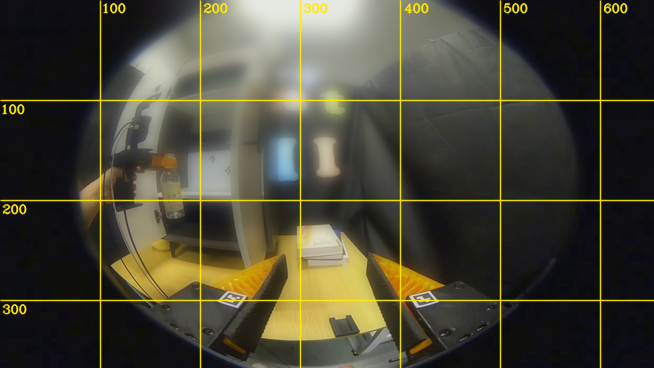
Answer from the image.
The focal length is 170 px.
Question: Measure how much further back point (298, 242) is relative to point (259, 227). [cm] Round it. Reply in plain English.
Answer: The range offset of point (298, 242) beyond point (259, 227) is 20 centimeters.

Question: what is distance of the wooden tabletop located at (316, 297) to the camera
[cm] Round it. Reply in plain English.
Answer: Measured from the camera, the wooden tabletop located at (316, 297) is 40 centimeters away.

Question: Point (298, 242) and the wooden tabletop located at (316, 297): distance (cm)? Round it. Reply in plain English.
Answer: The actual distance between point (298, 242) and the wooden tabletop located at (316, 297) is close to 27 centimeters.

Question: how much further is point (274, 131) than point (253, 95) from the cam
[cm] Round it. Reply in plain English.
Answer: The depth of point (274, 131) exceeds that of point (253, 95) by 32 centimeters.

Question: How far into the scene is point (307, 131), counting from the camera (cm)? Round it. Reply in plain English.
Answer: Point (307, 131) has a depth from the camera of 108 centimeters.

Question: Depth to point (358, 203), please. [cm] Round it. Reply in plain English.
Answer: From the lens, point (358, 203) is about 116 centimeters away.

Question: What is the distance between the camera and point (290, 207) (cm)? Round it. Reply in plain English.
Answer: Relative to the camera, point (290, 207) sits at a depth of 99 centimeters.

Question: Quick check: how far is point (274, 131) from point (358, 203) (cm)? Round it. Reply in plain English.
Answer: Point (274, 131) and point (358, 203) sit about 80 centimeters from each other.

